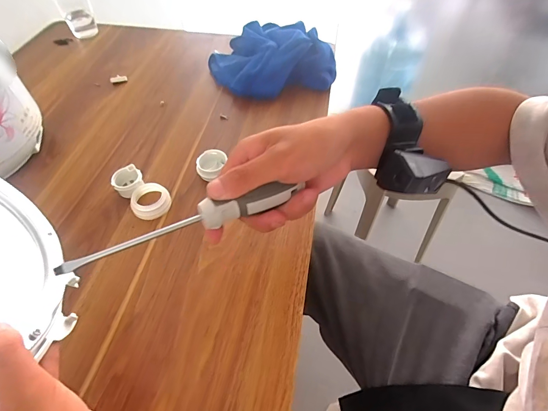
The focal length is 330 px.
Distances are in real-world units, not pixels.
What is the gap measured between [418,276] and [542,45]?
4.351 ft

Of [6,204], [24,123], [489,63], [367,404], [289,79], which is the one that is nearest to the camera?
[6,204]

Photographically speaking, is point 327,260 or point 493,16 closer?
point 327,260

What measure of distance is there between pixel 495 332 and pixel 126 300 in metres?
0.45

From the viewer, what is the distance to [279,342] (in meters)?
0.30

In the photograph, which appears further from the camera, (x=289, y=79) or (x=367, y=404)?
(x=289, y=79)

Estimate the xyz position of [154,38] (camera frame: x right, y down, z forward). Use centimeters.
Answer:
(-24.6, -34.4, 66.9)

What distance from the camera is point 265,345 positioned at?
11.82 inches

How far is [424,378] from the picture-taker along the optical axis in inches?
16.67

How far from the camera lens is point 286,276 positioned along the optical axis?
1.121 ft

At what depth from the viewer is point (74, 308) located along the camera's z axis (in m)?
0.32

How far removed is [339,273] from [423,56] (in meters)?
1.15

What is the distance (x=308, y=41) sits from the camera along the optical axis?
1.712 feet

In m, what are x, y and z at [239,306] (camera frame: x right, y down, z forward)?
(-0.033, 0.098, 0.320)

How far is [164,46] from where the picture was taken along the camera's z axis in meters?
0.64

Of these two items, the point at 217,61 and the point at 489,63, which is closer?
the point at 217,61

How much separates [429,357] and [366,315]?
3.95 inches

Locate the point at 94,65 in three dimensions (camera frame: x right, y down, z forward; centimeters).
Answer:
(-33.4, -26.1, 60.6)

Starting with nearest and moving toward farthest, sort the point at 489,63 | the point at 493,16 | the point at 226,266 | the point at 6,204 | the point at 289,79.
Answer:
1. the point at 6,204
2. the point at 226,266
3. the point at 289,79
4. the point at 493,16
5. the point at 489,63

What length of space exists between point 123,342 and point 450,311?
0.41m

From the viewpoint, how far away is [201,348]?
0.30 m

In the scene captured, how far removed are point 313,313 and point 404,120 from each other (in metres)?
0.41

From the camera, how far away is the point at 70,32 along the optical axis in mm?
673
